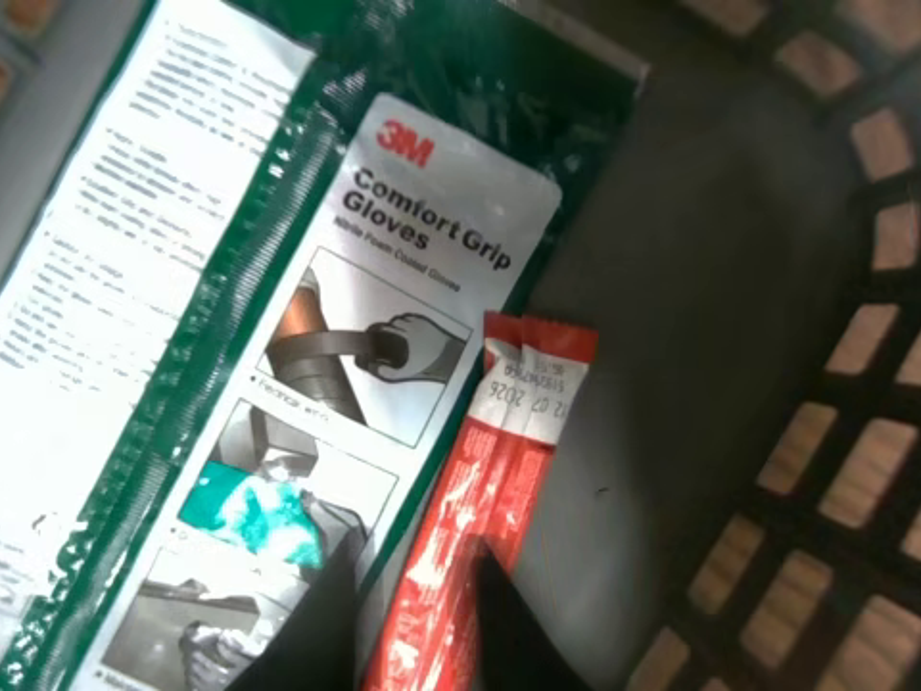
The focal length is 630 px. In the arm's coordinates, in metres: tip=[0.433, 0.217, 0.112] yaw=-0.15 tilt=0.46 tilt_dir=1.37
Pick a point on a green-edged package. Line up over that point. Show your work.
Green-edged package: pixel (340, 154)
Spot straight below the gripper: (408, 465)
Offset right in the picture ~ -0.019 m
Offset up in the picture ~ 0.087 m
Picture right, in the arm's axes = (cos(yaw), sin(yaw)) = (cos(-0.15), sin(-0.15)) = (0.989, -0.149)
Picture up, in the arm's axes = (-sin(yaw), cos(yaw)) = (0.149, 0.989)
Move = offset right * picture right + offset up * picture up = -0.019 * (0.989, -0.149) + 0.087 * (0.149, 0.989) = (-0.006, 0.089) m
Goal = tip + move = (0.433, 0.217) + (-0.006, 0.089) = (0.427, 0.306) m
Distance to move = sqrt((-0.006)**2 + 0.089**2) = 0.089 m
Already lined up (within 0.02 m)? 0.089 >= 0.02, so no
